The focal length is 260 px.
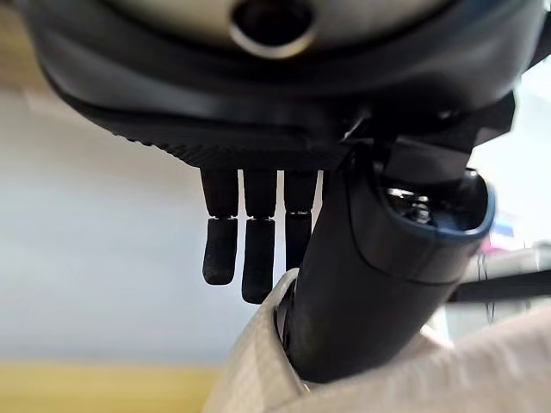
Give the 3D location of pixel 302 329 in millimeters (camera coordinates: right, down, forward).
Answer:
(4, 36, 83)

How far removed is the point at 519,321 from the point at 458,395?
20mm

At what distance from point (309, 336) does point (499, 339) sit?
0.049m

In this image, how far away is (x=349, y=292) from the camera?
6.5 centimetres

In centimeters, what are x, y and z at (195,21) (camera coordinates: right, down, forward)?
(-1.5, -3.1, 4.1)

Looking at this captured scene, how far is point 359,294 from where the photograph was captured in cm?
6.4

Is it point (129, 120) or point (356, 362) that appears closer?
point (129, 120)

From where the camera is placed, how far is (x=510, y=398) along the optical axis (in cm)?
4.2

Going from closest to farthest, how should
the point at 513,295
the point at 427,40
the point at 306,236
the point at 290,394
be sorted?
1. the point at 427,40
2. the point at 290,394
3. the point at 306,236
4. the point at 513,295

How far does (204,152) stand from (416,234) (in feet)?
0.203

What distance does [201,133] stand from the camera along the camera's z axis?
5.9cm

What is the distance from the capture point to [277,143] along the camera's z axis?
0.202 feet

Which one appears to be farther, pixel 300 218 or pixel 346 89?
pixel 300 218

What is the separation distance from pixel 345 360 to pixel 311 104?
0.073 m

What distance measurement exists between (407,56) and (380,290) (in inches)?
1.85

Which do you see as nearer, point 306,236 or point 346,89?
point 346,89

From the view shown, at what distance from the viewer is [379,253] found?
5.6 centimetres

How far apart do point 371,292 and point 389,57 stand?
0.048 m

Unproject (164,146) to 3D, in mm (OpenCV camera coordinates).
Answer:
(-32, -18, 67)

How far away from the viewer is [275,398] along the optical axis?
2.80 inches

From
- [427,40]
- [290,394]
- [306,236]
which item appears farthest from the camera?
[306,236]

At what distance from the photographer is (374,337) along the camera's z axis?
0.072m

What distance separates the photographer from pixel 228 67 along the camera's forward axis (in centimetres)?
4.6
